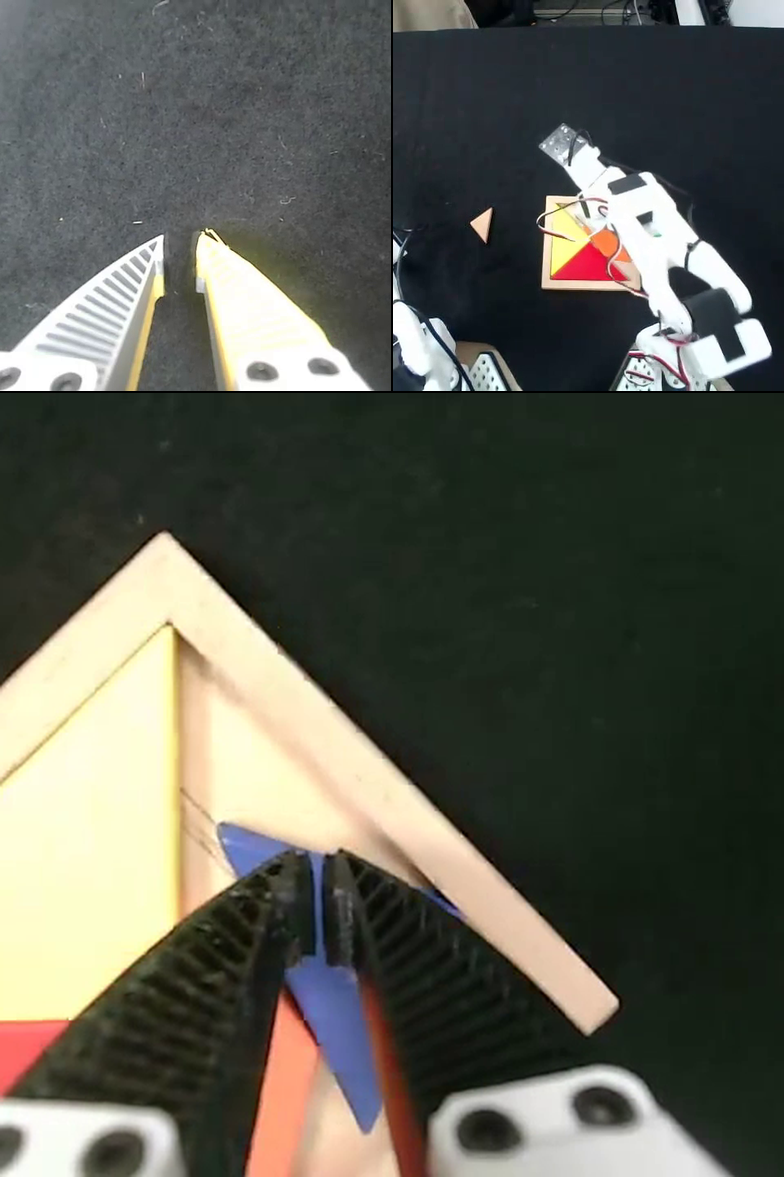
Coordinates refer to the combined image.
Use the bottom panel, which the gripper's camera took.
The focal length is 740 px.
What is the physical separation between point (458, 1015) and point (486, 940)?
16 mm

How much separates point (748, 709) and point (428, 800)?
2.60 inches

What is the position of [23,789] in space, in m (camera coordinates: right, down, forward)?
(-0.063, 0.001, 0.125)

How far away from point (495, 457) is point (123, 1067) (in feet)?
0.371

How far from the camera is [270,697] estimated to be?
0.420ft

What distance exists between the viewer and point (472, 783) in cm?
14.3

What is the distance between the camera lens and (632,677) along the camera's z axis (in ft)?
0.471

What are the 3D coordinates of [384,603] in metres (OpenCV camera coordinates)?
(-0.001, -0.033, 0.134)

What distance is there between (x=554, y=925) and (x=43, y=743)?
0.334ft

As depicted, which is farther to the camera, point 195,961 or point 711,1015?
point 711,1015

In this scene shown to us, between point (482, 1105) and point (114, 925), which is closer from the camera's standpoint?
point (482, 1105)

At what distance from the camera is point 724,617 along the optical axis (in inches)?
5.67

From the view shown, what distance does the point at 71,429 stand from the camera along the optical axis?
0.396ft

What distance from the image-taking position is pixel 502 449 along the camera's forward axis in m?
0.132

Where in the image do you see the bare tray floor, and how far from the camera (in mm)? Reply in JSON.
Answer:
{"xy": [244, 787], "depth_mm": 135}

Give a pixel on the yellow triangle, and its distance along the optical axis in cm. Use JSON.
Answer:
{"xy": [42, 867], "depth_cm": 12.8}

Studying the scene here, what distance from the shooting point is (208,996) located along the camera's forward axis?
3.71 inches

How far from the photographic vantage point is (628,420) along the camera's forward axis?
0.441ft
